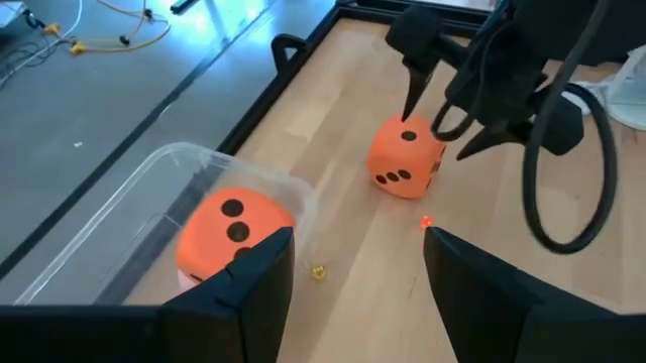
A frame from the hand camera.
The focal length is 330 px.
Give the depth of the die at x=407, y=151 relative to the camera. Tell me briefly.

Close to 0.386 meters.

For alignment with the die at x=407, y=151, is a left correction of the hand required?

no

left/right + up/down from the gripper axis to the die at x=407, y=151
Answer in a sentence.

It's 0.085 meters to the right and 0.039 meters down in the gripper's frame.

